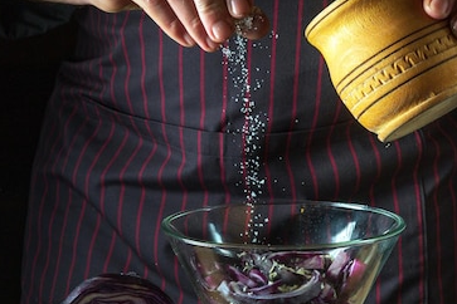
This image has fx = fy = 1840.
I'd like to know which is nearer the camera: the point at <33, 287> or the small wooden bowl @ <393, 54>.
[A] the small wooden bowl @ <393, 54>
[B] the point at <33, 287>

[A] the small wooden bowl @ <393, 54>

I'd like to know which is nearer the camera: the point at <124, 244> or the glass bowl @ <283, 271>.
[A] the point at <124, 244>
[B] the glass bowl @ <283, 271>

[B] the glass bowl @ <283, 271>

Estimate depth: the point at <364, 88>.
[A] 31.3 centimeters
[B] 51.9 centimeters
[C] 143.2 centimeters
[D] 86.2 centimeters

[C] 143.2 centimeters

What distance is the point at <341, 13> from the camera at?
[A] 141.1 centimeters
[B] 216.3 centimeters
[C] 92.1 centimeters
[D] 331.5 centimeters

[A] 141.1 centimeters

